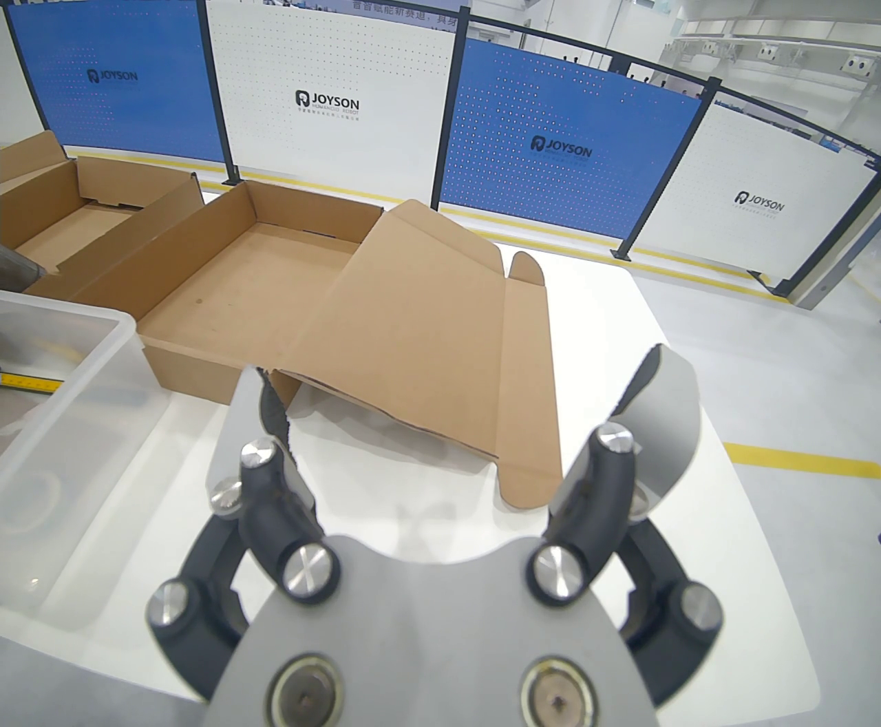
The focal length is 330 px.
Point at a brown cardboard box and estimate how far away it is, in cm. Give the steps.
Location: (399, 311)
Endpoints: (144, 244), (553, 384)
Apparent size = √((553 − 144)² + (384 − 244)²) = 432 px
Physical size ≈ 48.1 cm
Distance = focal length × physical size / apparent size = 330 × 48.1 / 432 = 36.7 cm
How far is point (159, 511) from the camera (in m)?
0.232
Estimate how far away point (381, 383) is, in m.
0.285
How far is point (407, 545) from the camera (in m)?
0.247
